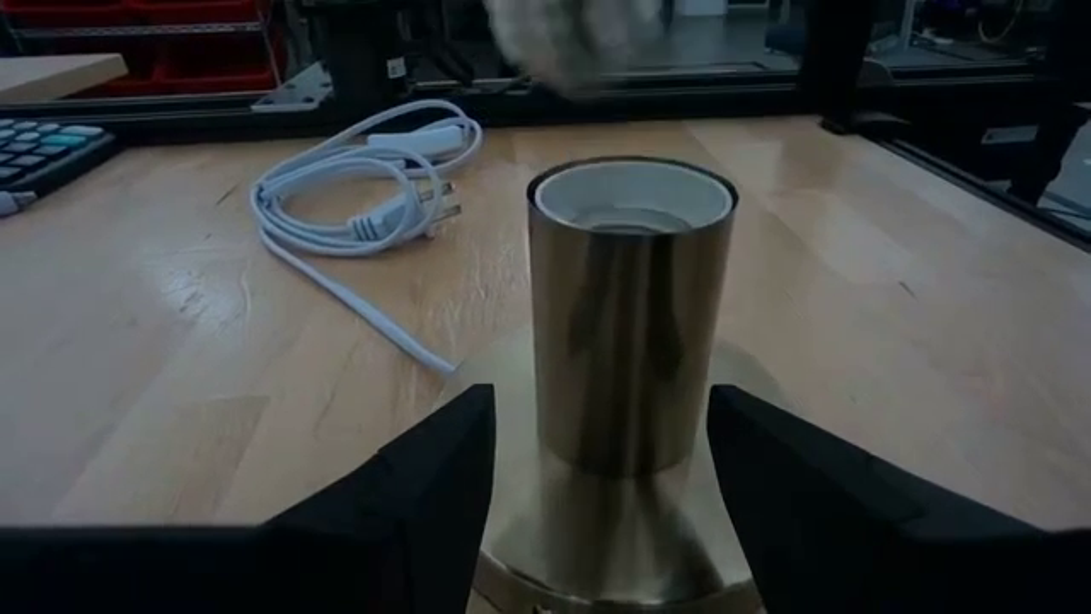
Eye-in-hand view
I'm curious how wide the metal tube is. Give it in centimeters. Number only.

3.7

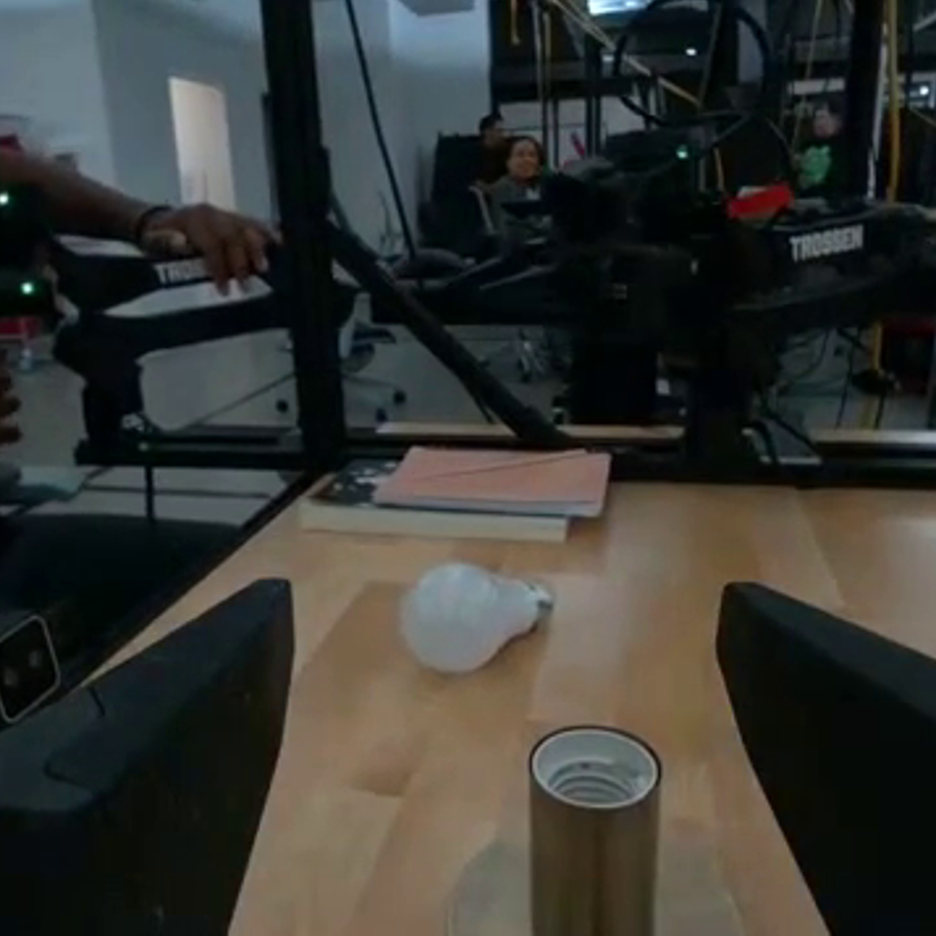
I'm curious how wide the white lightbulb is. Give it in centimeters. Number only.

6.4

